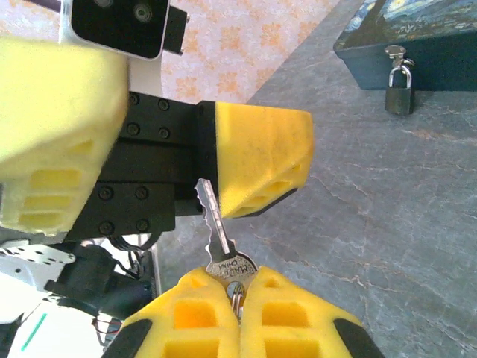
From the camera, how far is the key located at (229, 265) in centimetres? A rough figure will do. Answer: 9
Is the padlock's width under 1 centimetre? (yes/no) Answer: no
